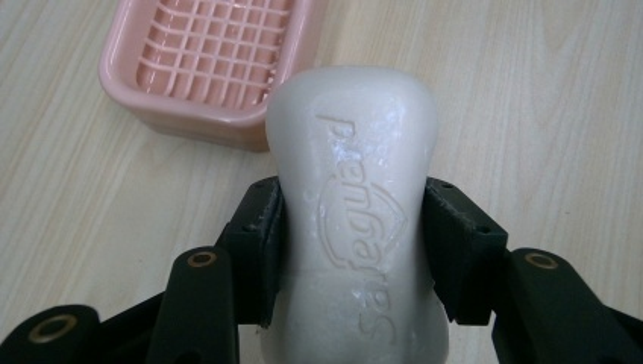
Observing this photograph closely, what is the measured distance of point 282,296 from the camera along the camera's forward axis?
7.5 cm

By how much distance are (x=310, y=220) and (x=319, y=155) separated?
0.048 feet

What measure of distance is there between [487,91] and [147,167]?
0.177 m

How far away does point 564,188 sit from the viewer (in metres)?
0.159

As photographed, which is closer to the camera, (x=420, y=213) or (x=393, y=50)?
(x=420, y=213)

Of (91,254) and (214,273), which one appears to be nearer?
(214,273)

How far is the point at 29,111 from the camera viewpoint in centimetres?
17.2

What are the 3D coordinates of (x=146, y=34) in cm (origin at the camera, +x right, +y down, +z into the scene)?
(-8.3, -7.0, 15.5)

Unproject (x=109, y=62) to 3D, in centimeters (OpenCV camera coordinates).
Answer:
(-9.2, -5.2, 14.1)

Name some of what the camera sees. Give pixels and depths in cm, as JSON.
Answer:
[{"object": "white soap bar", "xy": [352, 188], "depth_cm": 7.3}]

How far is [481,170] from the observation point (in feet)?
0.529

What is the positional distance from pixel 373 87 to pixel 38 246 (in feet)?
0.588

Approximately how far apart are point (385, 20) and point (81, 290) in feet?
0.671

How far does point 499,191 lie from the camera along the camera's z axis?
0.159 meters

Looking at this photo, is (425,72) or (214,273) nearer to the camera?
(214,273)

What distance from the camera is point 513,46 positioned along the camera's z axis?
173mm

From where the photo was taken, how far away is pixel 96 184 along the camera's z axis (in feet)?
0.537

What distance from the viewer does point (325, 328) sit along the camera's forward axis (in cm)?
6.8
